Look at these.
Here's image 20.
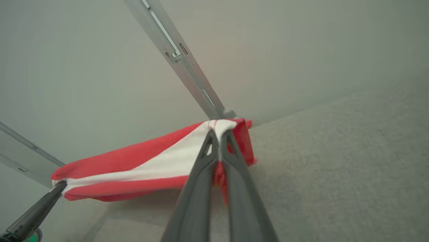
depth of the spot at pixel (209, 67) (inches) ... 18.6
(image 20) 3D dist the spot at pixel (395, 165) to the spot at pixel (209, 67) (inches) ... 16.6
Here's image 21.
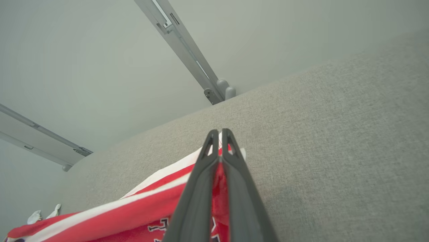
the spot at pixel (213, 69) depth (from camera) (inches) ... 21.8
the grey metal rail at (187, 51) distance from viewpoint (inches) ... 19.9
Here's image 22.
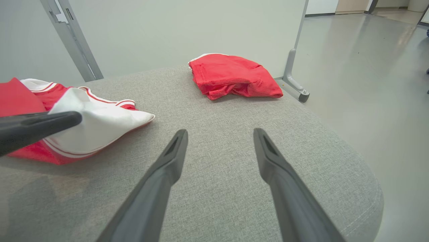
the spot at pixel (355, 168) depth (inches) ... 8.0
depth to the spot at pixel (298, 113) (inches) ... 11.4
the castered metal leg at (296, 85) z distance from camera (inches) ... 38.3
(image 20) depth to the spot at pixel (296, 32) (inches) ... 15.4
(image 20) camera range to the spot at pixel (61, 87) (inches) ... 21.5
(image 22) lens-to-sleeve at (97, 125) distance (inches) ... 6.4
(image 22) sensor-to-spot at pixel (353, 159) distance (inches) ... 8.5
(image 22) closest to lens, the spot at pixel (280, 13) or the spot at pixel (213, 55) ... spot at pixel (213, 55)
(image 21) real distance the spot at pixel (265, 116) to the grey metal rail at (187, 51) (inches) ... 14.7
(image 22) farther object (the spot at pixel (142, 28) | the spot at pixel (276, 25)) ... spot at pixel (276, 25)
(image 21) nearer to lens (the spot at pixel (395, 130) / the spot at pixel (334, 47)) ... spot at pixel (395, 130)
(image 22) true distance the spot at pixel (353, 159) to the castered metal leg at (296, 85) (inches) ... 33.6
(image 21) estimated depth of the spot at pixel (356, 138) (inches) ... 6.4
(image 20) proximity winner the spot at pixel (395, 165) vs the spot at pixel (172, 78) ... spot at pixel (395, 165)
